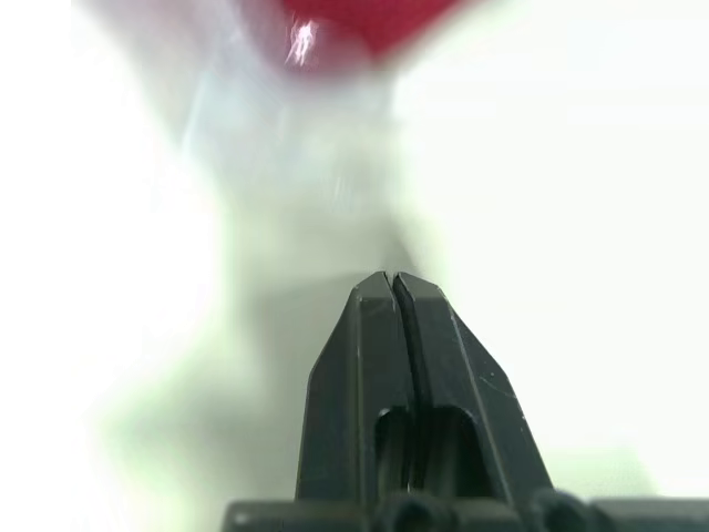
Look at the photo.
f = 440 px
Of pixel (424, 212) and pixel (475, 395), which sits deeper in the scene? pixel (424, 212)
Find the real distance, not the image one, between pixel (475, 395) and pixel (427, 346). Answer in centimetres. 1.0 cm
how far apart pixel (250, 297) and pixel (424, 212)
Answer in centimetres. 4.8 cm
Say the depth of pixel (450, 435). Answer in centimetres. 6.1 cm
